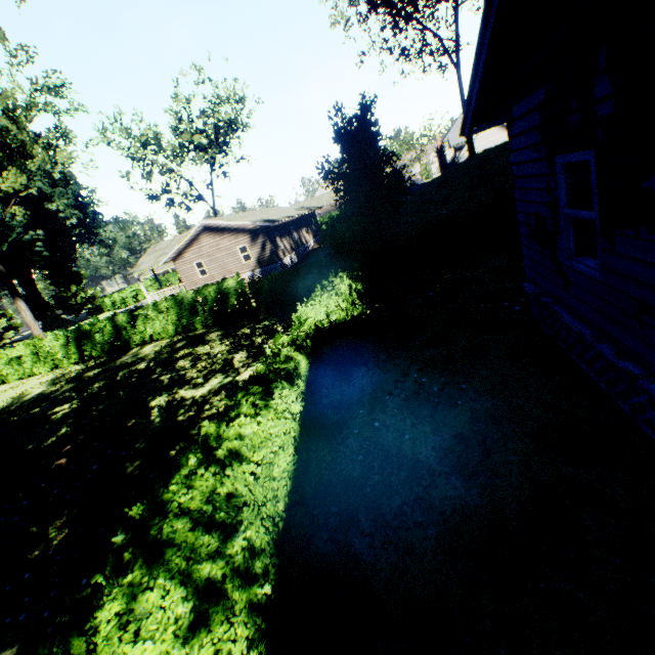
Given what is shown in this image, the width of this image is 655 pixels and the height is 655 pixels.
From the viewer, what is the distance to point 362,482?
505 cm

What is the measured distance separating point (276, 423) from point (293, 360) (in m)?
1.55

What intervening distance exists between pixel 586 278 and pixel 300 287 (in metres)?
13.2

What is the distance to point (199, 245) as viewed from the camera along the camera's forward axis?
31.0m

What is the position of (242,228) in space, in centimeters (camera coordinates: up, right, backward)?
(891, -771, -2953)

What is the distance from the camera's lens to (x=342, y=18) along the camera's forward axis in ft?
104

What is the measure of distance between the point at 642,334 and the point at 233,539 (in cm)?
484

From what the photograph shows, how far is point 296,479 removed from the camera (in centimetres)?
427

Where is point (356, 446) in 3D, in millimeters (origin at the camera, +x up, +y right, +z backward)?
(-2120, 519, -5824)

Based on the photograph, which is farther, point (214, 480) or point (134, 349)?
point (134, 349)

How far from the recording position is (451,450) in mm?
5039

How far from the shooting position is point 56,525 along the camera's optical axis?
6605 mm

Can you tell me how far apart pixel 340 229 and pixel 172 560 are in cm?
1575

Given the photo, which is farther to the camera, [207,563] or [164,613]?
[207,563]

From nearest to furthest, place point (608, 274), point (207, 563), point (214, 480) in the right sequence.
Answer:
point (207, 563)
point (214, 480)
point (608, 274)

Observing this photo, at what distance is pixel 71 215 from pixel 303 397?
72.7 meters

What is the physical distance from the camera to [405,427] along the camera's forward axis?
5.86m

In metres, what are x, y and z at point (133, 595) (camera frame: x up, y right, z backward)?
(-2.10, -1.52, -2.56)

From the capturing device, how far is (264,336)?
13.8 meters

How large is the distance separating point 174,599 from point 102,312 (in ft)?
261

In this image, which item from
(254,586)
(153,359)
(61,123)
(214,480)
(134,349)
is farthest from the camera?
(61,123)

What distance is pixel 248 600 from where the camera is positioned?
10.1 feet

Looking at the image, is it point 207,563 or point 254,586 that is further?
point 254,586
